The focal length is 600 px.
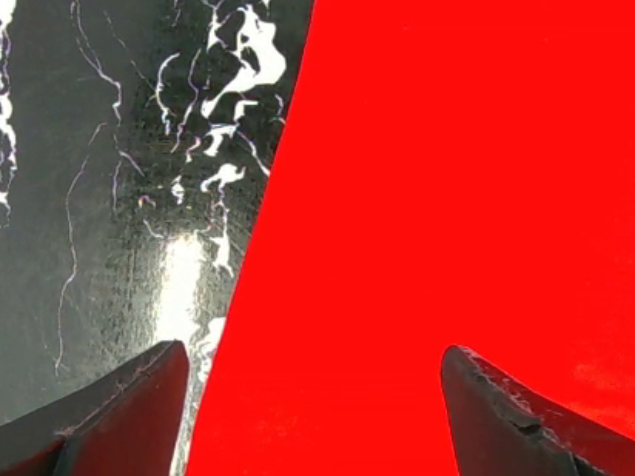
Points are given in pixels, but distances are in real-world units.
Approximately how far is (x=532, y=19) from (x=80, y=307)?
27.3cm

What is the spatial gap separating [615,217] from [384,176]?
0.406 ft

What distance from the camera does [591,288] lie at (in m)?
0.313

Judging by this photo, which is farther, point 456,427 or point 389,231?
point 389,231

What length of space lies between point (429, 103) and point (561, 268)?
0.110 m

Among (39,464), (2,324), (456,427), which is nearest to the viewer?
(39,464)

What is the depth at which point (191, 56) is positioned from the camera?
308mm

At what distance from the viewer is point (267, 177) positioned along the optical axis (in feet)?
1.015

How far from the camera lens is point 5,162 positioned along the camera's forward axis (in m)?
0.304

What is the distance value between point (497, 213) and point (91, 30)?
224 mm

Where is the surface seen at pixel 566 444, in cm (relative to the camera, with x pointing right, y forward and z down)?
(3.6, 8.3, 3.0)

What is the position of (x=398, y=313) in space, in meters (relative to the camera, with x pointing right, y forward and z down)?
(0.042, 0.311, 0.040)

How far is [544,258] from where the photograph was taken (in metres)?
0.313

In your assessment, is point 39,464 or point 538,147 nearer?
point 39,464

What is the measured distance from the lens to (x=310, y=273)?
310mm

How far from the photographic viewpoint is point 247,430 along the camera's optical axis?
0.309 metres

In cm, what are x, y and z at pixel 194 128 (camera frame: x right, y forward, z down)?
(-6.2, 30.8, -5.5)

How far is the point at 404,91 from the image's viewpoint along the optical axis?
31.1 cm

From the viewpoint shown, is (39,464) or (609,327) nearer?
(39,464)

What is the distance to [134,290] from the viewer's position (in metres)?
0.307

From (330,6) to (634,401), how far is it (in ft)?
0.860

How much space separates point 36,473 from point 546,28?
0.316 m

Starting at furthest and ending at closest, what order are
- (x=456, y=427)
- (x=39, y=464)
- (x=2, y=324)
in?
1. (x=2, y=324)
2. (x=456, y=427)
3. (x=39, y=464)
